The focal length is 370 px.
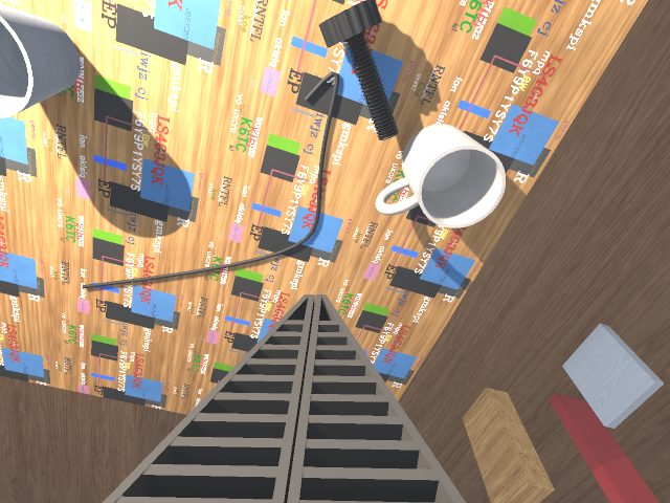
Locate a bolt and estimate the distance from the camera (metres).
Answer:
[367, 74], 0.310 metres

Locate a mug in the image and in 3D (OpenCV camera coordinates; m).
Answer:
(449, 180), at (0.119, -0.073, 0.383)

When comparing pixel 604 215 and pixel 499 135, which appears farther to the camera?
pixel 604 215

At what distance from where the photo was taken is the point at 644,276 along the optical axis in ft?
5.067

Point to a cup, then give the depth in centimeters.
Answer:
[41,57], 27.7 centimeters

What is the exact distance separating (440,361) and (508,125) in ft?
5.269

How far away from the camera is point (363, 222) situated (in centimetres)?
41.2

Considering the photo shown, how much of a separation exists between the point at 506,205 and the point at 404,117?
15.0 centimetres

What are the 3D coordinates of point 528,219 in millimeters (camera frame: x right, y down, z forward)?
(742, -123, 1419)

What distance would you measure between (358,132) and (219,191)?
15.9cm

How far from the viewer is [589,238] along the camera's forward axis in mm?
1458

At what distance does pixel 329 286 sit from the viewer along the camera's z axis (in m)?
0.454

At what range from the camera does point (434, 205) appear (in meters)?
0.353

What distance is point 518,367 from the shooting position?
1.807m

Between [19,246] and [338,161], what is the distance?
1.255 ft

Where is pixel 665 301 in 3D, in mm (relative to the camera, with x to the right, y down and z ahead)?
(1438, 216, 1608)

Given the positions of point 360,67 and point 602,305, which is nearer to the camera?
point 360,67

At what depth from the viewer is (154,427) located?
6.693ft

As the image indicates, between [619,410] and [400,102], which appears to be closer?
[400,102]

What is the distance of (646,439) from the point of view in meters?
2.082
